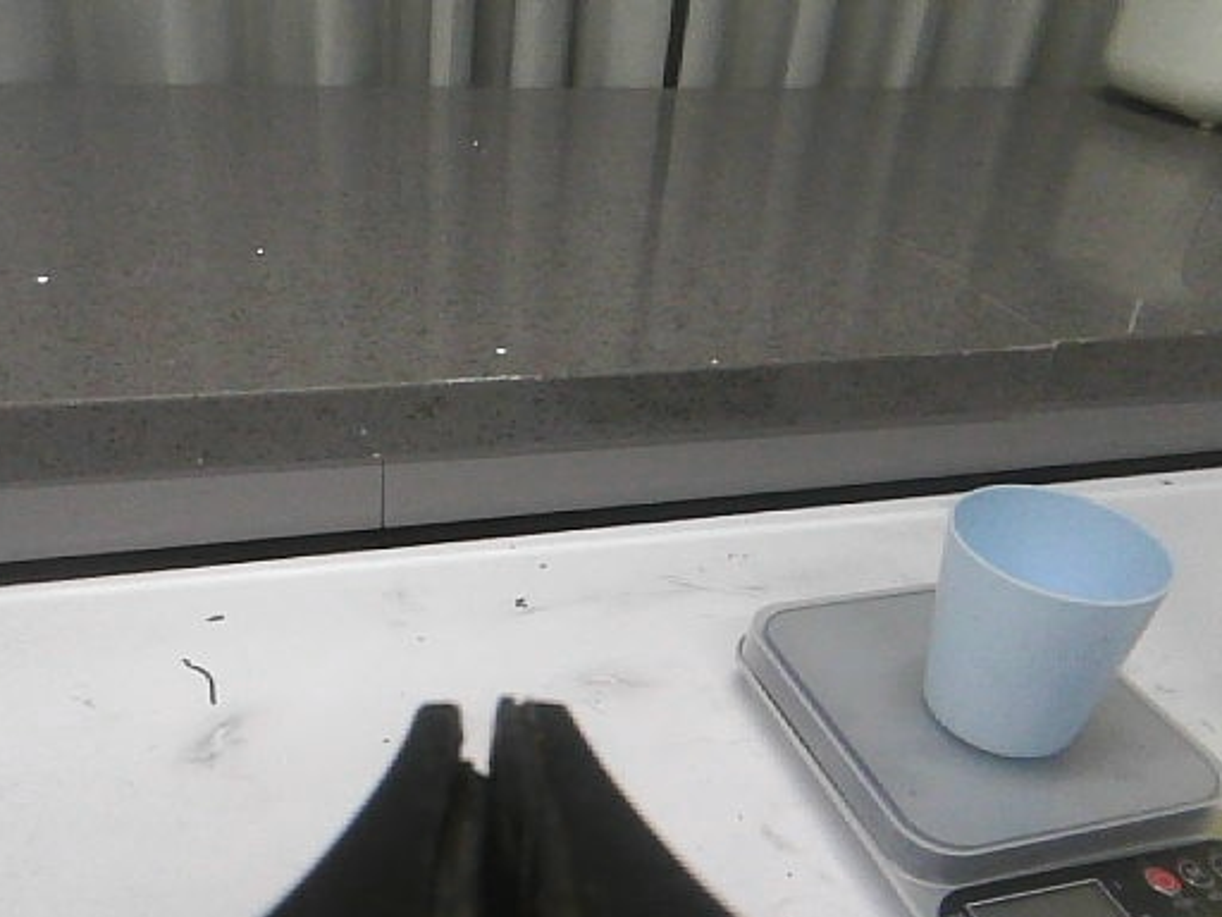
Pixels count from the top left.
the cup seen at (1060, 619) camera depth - 15.5in
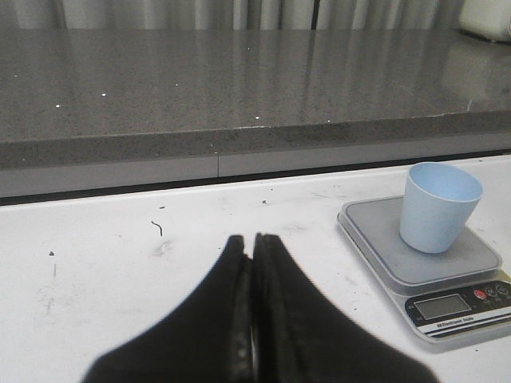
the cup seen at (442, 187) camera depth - 17.4in
